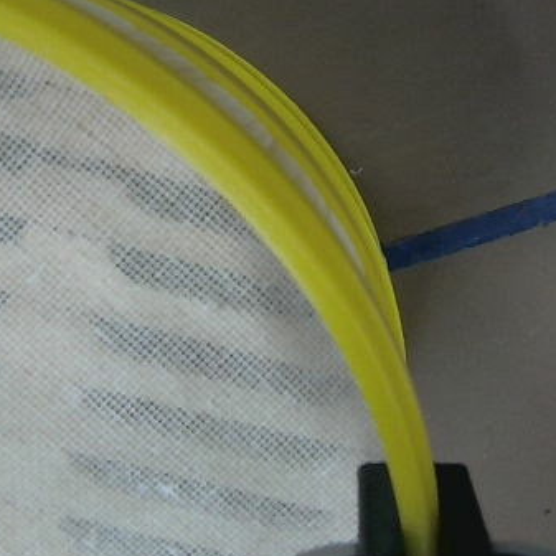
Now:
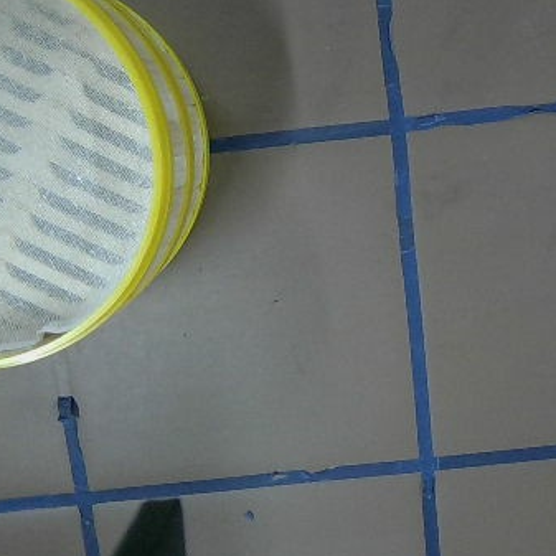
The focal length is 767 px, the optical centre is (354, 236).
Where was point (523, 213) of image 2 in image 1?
out of view
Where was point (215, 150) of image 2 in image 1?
[395, 266]
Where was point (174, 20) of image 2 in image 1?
[270, 29]
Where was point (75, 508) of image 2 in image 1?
out of view
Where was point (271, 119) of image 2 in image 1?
[493, 186]
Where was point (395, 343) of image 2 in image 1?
out of view
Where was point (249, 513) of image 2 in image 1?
out of view
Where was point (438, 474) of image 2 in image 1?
out of view
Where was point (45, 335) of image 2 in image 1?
out of view
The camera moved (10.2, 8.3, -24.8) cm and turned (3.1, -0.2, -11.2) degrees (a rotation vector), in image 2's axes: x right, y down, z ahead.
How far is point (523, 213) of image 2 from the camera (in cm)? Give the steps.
Same point in image 1: out of view, so can't triangulate
Depth by eye ~ 51.1 cm
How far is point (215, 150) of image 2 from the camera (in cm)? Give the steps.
Same point in image 1: (395, 266)
Lens distortion: small
With the camera's turn undone = (395, 266) rotated by (-3.1, 0.2, 11.2) degrees = (387, 315)
Disparity in x = 387 - 215 = 172 px
Pixels from centre = 387 - 354 = 33 px
Depth = (focal length * move right - pixels from centre * move ahead) / disparity = (767 * 10.2 - 33 * (-24.8)) / 172 = (7823.4 - (-818.4)) / 172 = 8641.8 / 172 = 50.2 cm
